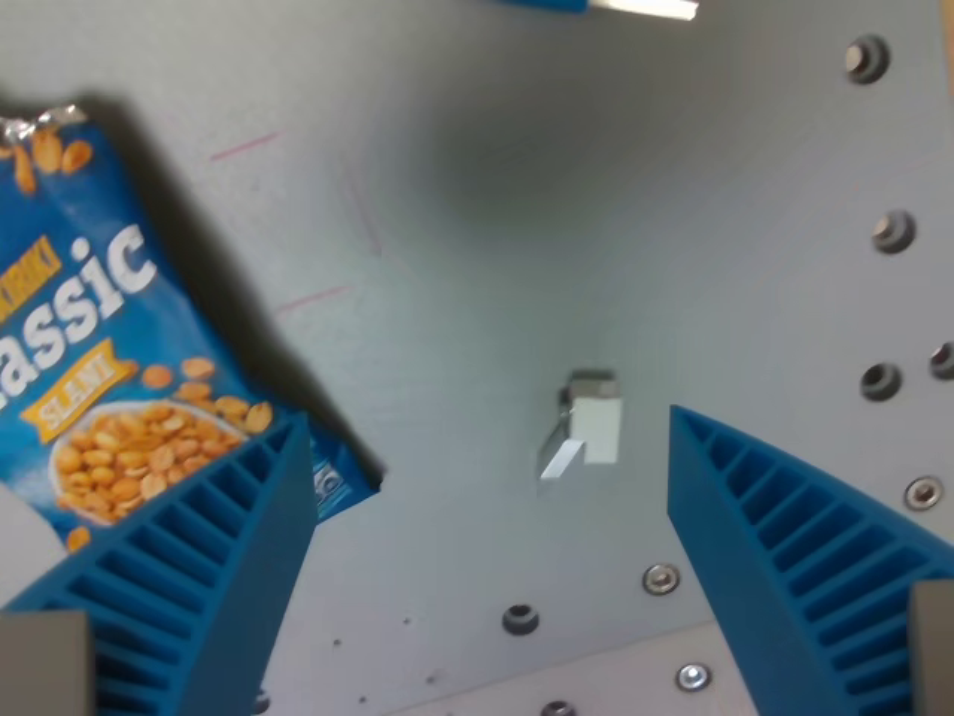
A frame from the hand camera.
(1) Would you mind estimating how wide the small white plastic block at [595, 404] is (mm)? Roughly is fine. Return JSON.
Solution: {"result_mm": 22}
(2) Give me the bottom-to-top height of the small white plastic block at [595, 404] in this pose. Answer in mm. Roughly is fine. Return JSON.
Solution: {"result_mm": 22}
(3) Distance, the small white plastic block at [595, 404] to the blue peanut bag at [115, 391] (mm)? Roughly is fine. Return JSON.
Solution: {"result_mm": 194}
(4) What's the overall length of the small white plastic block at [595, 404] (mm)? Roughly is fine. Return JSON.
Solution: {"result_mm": 37}
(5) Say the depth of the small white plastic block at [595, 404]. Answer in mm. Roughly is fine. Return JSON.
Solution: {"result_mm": 384}
